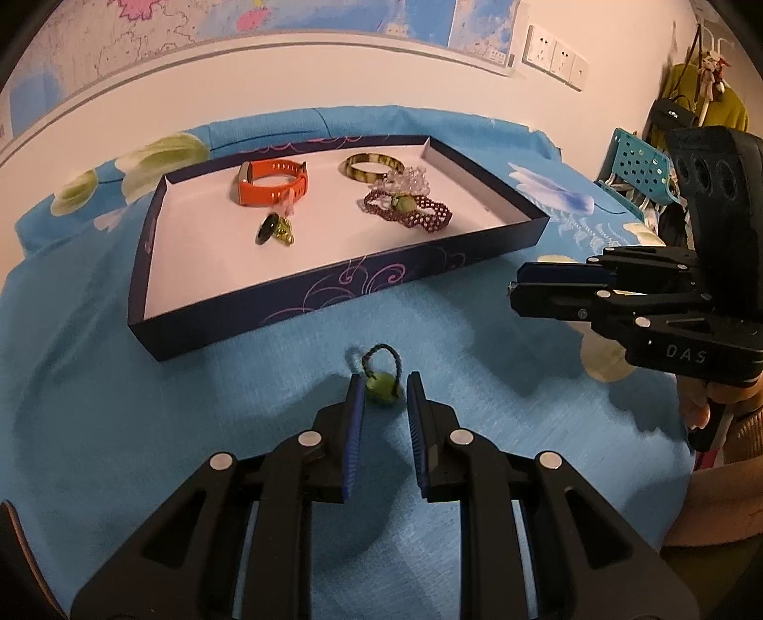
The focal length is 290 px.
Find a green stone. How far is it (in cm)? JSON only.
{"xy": [380, 386], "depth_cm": 12.8}
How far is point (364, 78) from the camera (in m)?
0.302
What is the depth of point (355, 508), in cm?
9.6
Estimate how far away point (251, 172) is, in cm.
22.2
